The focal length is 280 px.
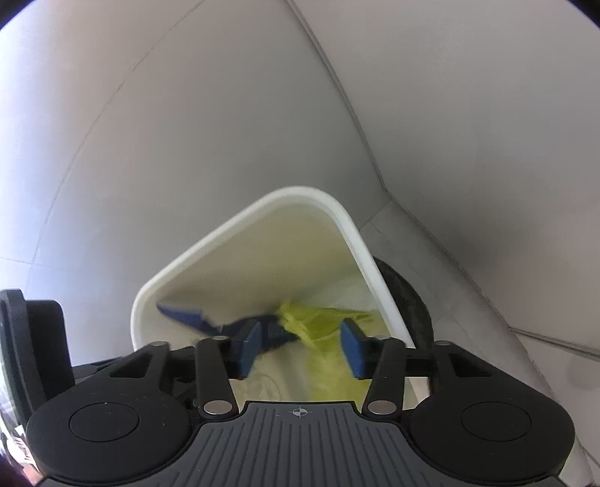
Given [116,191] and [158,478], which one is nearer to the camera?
[158,478]

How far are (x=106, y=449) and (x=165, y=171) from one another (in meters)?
0.236

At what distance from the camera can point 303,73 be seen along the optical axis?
21.6cm

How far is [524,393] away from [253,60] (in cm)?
25.5

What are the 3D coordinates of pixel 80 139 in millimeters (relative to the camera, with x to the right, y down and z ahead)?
(-170, -91, 149)

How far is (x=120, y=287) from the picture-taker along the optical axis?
297 millimetres

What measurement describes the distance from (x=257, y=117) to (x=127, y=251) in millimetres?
196

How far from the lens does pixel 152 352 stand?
77mm

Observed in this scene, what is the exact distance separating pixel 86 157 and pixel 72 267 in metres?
0.134

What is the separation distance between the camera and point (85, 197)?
0.613 ft

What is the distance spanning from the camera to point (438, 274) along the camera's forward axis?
45.7 centimetres

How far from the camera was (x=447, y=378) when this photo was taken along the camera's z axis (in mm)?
63

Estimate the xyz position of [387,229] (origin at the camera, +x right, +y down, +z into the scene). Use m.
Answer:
(0.155, -0.053, 0.493)

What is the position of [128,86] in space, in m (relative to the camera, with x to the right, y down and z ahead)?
(-0.126, -0.124, 0.144)

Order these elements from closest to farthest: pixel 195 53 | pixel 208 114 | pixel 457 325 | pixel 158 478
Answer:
pixel 158 478
pixel 195 53
pixel 208 114
pixel 457 325

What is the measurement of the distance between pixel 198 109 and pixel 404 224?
395 millimetres

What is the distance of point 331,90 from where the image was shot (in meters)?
0.248

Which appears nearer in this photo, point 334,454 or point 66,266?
point 334,454

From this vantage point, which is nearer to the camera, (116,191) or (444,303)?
(116,191)

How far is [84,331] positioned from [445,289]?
594mm

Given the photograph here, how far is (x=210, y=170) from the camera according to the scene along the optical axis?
25.1 cm

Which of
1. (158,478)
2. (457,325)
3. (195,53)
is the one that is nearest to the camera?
(158,478)

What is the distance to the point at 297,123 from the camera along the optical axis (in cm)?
26.2
